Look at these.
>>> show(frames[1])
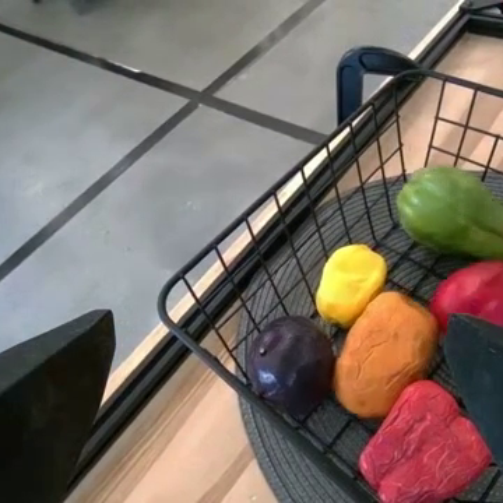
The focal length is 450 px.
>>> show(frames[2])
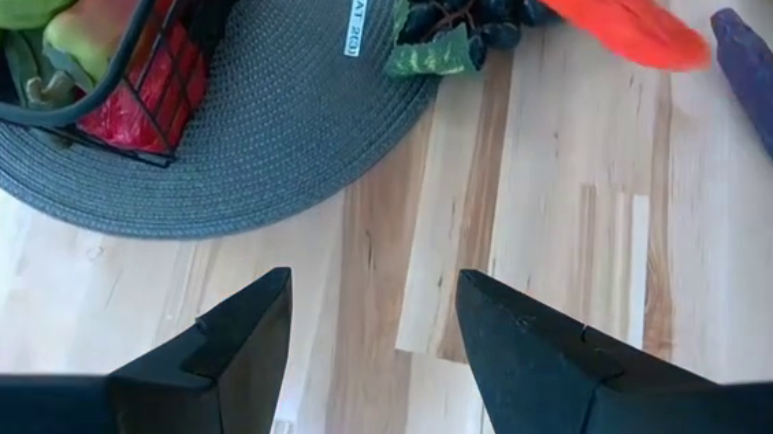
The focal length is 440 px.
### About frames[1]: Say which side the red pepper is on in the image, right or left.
right

